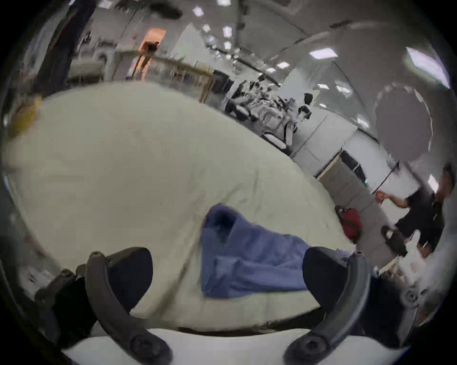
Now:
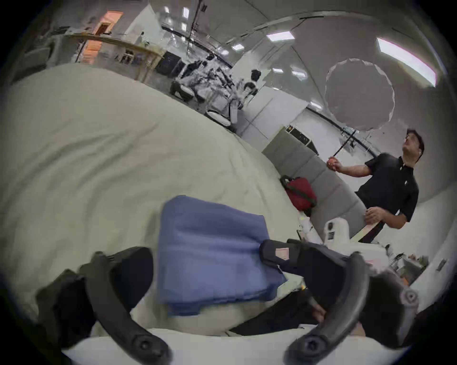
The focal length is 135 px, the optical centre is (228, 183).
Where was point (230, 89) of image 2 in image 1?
[286, 112]
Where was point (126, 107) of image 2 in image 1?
[231, 146]
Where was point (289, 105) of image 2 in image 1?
[340, 128]
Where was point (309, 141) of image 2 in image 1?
[358, 165]
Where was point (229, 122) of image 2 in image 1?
[285, 145]
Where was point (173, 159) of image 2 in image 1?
[282, 201]
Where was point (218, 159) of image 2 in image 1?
[300, 196]
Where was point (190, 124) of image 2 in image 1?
[273, 160]
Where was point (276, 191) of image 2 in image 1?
[333, 221]
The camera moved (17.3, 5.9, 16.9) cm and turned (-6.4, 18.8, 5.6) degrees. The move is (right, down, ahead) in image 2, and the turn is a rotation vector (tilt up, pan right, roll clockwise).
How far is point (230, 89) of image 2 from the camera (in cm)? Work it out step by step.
In image 1: (286, 112)
Lens distortion: too large to triangulate
Depth by eye ~ 202.1 cm
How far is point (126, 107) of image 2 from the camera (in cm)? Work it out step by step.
In image 1: (231, 146)
Lens distortion: too large to triangulate
Depth by eye ~ 33.0 cm
